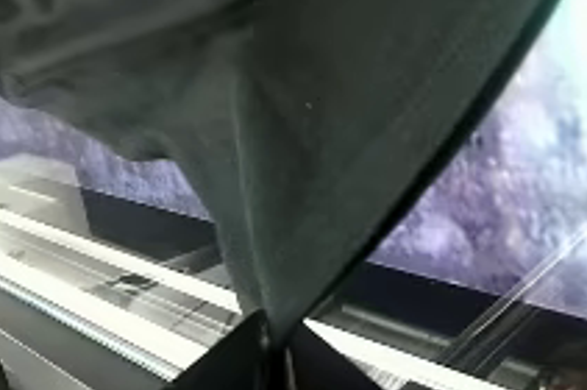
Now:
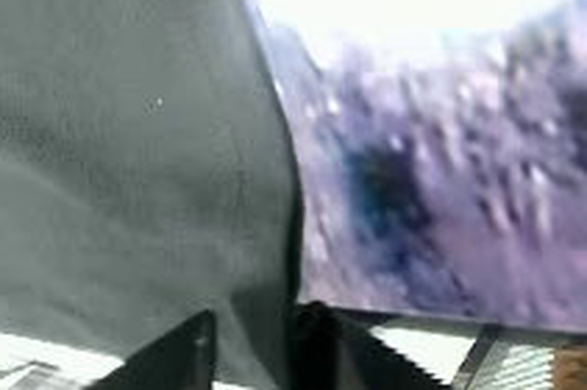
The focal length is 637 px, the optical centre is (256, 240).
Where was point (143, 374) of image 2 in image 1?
on the gripper
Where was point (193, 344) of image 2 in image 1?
on the gripper
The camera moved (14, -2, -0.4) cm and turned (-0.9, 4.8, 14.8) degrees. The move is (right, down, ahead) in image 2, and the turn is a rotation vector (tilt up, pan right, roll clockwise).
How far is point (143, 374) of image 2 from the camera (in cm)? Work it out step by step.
Same point in image 1: it moves with the camera, so can't triangulate
Depth ≈ 12.2 cm
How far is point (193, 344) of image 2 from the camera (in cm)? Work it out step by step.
Same point in image 1: it moves with the camera, so can't triangulate
Depth ≈ 13.9 cm
